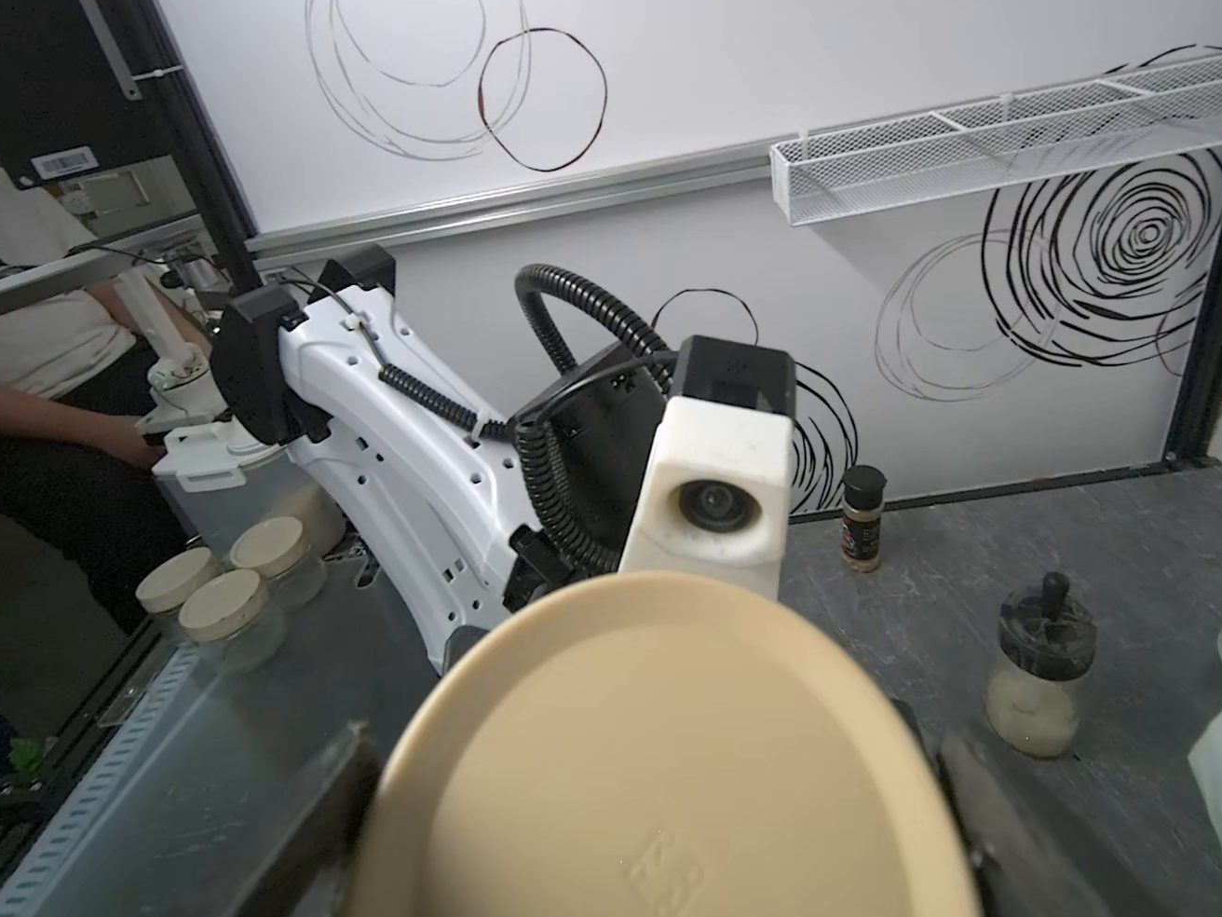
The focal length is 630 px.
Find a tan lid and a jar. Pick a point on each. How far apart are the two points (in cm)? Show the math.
Tan lid: pixel (659, 784), depth ≈ 7.8 cm
Jar: pixel (275, 551), depth ≈ 72.7 cm
Gap across the image ≈ 46.1 cm
Depth gap = 72.7 - 7.8 = 64.9 cm
Distance = √(gap across the image² + depth gap²) = √(46.1² + 64.9²) = 79.6 cm
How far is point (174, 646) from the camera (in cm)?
74.2
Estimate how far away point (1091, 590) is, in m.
0.60
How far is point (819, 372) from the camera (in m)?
0.73
